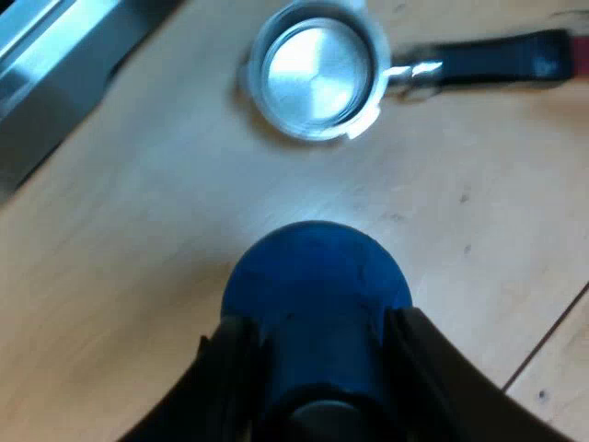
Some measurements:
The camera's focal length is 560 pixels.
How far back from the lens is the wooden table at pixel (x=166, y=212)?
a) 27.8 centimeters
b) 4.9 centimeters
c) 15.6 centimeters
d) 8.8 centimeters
a
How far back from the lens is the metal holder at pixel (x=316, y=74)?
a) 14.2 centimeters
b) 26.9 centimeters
b
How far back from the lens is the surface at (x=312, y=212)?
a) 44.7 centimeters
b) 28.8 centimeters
b
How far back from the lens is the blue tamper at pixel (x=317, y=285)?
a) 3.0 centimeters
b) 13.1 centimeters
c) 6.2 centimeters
b
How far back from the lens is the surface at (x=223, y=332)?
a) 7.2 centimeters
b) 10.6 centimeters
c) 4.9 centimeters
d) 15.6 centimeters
b
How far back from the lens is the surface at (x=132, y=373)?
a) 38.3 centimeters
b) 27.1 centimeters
b
